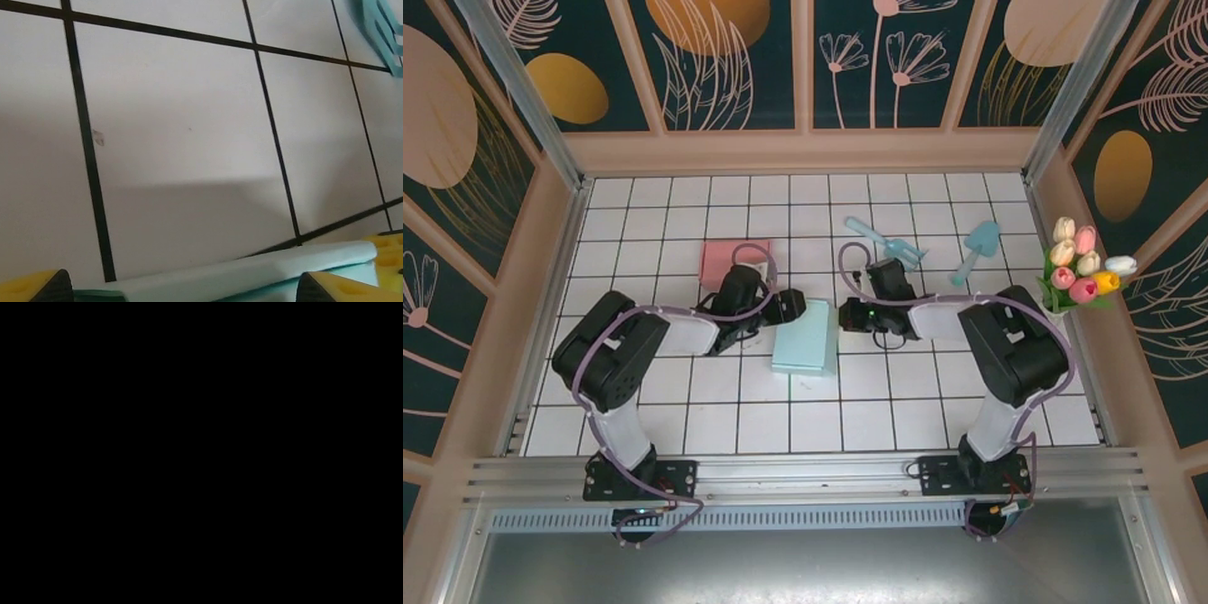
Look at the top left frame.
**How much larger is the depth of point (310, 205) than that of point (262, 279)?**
9.2 cm

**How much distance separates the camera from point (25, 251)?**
9.6 cm

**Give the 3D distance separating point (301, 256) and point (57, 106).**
8.9 cm

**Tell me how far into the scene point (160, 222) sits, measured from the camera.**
12.7 cm

